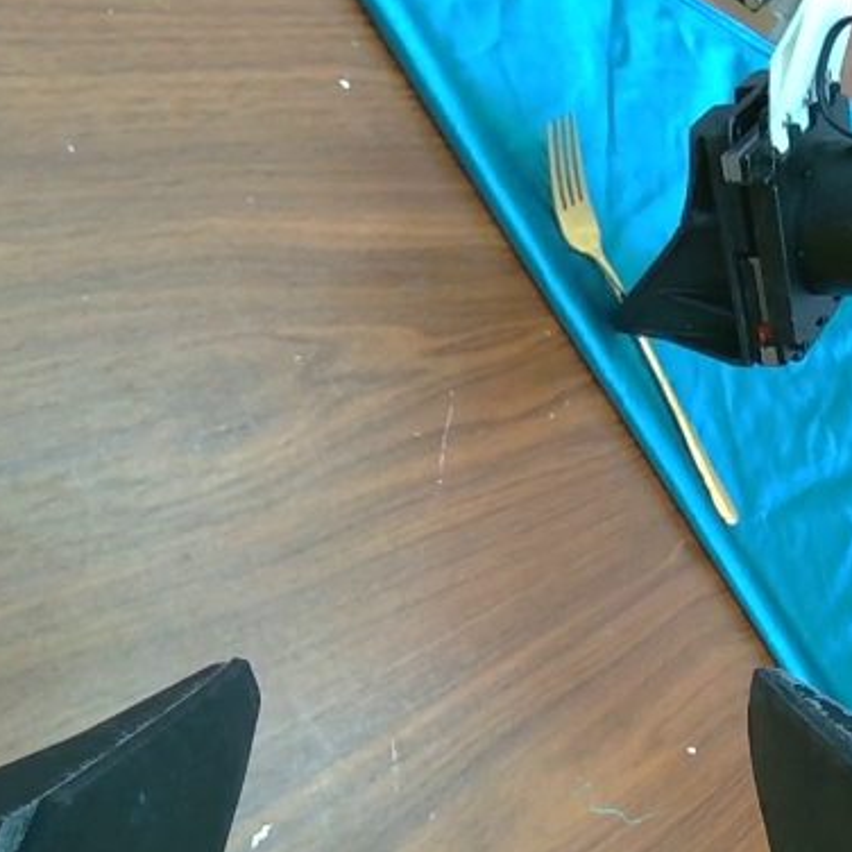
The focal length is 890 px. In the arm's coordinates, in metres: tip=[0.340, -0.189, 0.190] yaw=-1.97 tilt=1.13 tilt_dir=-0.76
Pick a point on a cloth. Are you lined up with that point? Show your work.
Cloth: at (499, 62)
Where the gripper would land if lowered vertically: (192, 685)
Error right in the picture ≈ 0.111 m
Error up in the picture ≈ 0.276 m
Picture right, in the arm's axes = (cos(yaw), sin(yaw)) = (cos(-1.97), sin(-1.97)) = (-0.389, -0.921)
Picture up, in the arm's axes = (-sin(yaw), cos(yaw)) = (0.921, -0.389)
Move = error right × picture right + error up × picture up = 0.111 × (-0.389, -0.921) + 0.276 × (0.921, -0.389) = (0.211, -0.210) m
Target = tip + move = (0.340, -0.189) + (0.211, -0.210) = (0.551, -0.399) m
Length of the move = √(0.211² + (-0.210)²) = 0.298 m
Lined up (within 0.02 m)? 0.298 ≥ 0.02, so no
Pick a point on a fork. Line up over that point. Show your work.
Fork: at (565, 152)
Where the gripper would land if lowered vertically: (192, 685)
Error right in the picture ≈ 0.149 m
Error up in the picture ≈ 0.245 m
Picture right, in the arm's axes = (cos(yaw), sin(yaw)) = (cos(-1.97), sin(-1.97)) = (-0.389, -0.921)
Picture up, in the arm's axes = (-sin(yaw), cos(yaw)) = (0.921, -0.389)
Move = error right × picture right + error up × picture up = 0.149 × (-0.389, -0.921) + 0.245 × (0.921, -0.389) = (0.168, -0.233) m
Target = tip + move = (0.340, -0.189) + (0.168, -0.233) = (0.508, -0.422) m
Length of the move = √(0.168² + (-0.233)²) = 0.287 m
Lined up already (within 0.02 m)? 0.287 ≥ 0.02, so no
